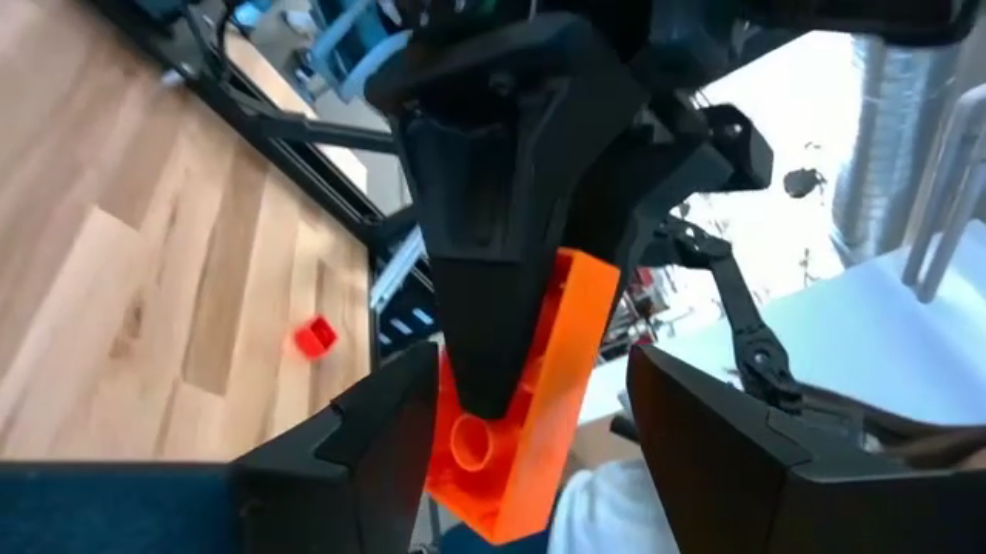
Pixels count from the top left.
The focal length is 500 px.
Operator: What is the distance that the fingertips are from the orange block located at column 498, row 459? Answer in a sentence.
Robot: Right now, the orange block located at column 498, row 459 is 23mm from the gripper tips.
